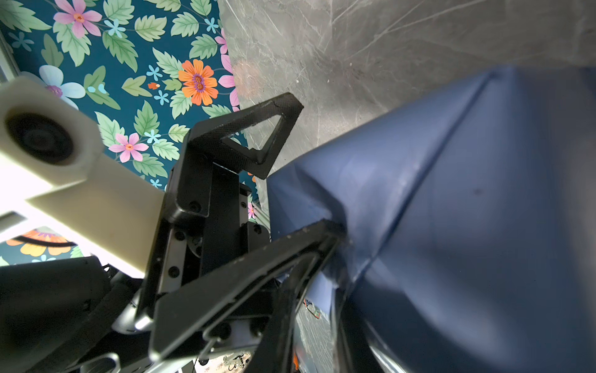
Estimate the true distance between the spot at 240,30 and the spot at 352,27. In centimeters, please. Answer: approx 31.7 cm
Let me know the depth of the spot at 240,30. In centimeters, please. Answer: That's 41.9 cm.
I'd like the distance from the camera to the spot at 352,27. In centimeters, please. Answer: Approximately 20.4 cm.
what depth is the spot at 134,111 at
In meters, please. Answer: About 0.497 m from the camera.
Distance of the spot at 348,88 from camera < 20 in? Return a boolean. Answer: true
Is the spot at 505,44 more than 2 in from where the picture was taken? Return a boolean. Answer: true
